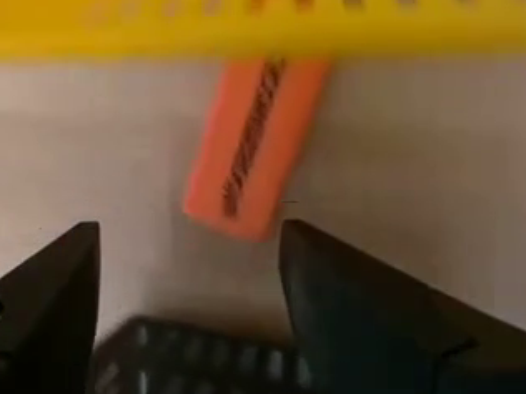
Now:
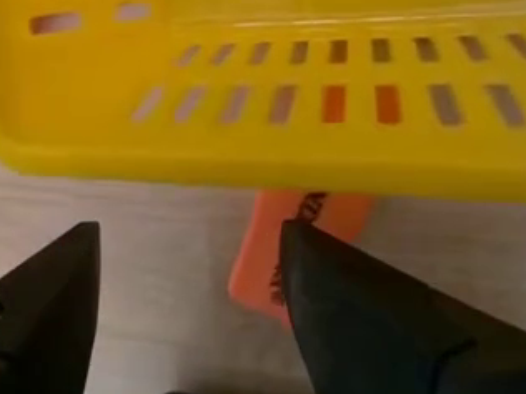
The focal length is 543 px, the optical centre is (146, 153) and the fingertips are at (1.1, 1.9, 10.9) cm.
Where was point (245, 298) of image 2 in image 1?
[199, 214]
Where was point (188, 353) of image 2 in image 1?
[151, 277]
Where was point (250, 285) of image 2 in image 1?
[203, 200]
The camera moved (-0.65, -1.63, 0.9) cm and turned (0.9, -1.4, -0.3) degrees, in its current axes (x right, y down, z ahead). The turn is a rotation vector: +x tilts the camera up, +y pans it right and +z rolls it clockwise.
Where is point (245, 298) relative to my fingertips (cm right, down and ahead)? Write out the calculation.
In image 1: (199, 214)
Lens distortion: small
Corrected for the turn = (199, 214) rotated by (-0.9, 1.4, 0.3) degrees = (212, 223)
Shift in y = 223 − 298 = -75 px
Pixels from centre = 223 − 153 = 70 px
Depth = (focal length × move down − pixels from centre × move ahead) / shift = (543 × (-1.63) − 70 × 0.9) / (-75) = (-885.09 − 63) / (-75) = -948.09 / (-75) = 12.6 cm
Right of the camera = (x − centre x) × depth / focal length = (245 − 146) × 12.6 / 543 = 2.3 cm
Down from the camera = (y − centre y) × depth / focal length = (298 − 153) × 12.6 / 543 = 3.4 cm
Offset = (right, down, depth) − fingertips = (2.3, 3.4, 12.6) − (1.1, 1.9, 10.9) = (1.2, 1.5, 1.7) cm
Would the fingertips close on that exact spot? no
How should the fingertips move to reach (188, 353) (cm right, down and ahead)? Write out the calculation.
In image 1: (151, 277)
Lens distortion: small
Corrected for the turn = (151, 277) rotated by (-0.9, 1.4, 0.3) degrees = (164, 286)
Shift in y = 286 − 353 = -67 px
Pixels from centre = 286 − 153 = 133 px
Depth = (focal length × move down − pixels from centre × move ahead) / shift = (543 × (-1.63) − 133 × 0.9) / (-67) = (-885.09 − 119.7) / (-67) = -1004.79 / (-67) = 15.0 cm
Right of the camera = (x − centre x) × depth / focal length = (188 − 146) × 15.0 / 543 = 1.2 cm
Down from the camera = (y − centre y) × depth / focal length = (353 − 153) × 15.0 / 543 = 5.5 cm
Offset = (right, down, depth) − fingertips = (1.2, 5.5, 15.0) − (1.1, 1.9, 10.9) = (0.1, 3.6, 4.1) cm
Would the fingertips close on that exact spot? no
